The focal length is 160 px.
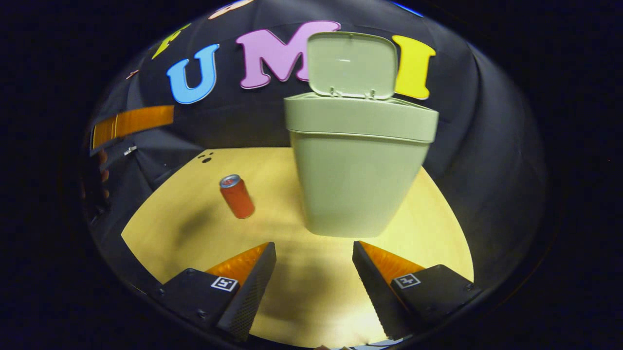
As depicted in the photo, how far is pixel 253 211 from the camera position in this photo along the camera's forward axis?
38.7cm

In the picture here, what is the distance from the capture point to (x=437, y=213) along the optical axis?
0.330 meters

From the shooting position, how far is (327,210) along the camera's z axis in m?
0.259

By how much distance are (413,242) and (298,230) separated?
0.881 feet

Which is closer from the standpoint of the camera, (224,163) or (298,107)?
(298,107)

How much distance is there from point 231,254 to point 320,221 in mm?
215

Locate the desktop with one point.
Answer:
[170,214]

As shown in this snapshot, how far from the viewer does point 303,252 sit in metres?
0.287

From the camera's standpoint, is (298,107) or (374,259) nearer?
(374,259)

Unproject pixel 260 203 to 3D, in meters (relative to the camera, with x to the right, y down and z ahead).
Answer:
(-0.140, 0.074, 0.413)

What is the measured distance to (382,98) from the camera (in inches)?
10.88

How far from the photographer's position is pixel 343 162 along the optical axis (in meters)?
0.190

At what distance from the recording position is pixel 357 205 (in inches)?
9.44

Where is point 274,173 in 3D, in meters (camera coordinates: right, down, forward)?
(-0.129, -0.028, 0.542)

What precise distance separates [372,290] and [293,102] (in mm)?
210

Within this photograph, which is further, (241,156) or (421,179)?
(241,156)

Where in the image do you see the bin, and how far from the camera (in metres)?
(357, 165), 0.190 metres

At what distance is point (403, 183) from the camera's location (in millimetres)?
197

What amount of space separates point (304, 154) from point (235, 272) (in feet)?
0.536
